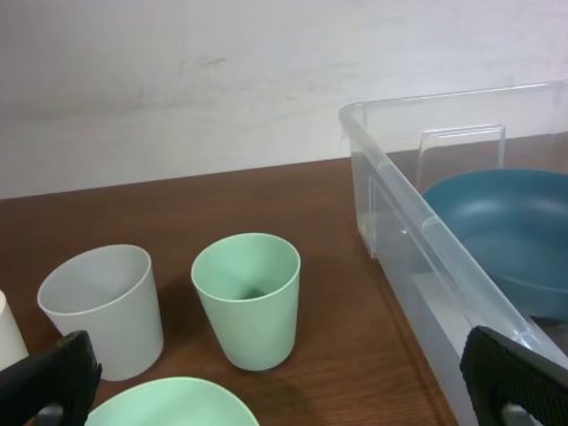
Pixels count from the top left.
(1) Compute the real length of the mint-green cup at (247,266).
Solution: about 10.0 cm
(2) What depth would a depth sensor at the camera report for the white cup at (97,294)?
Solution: about 31.1 cm
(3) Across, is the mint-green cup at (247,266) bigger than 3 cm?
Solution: yep
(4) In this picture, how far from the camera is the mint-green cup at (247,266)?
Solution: about 31.5 cm
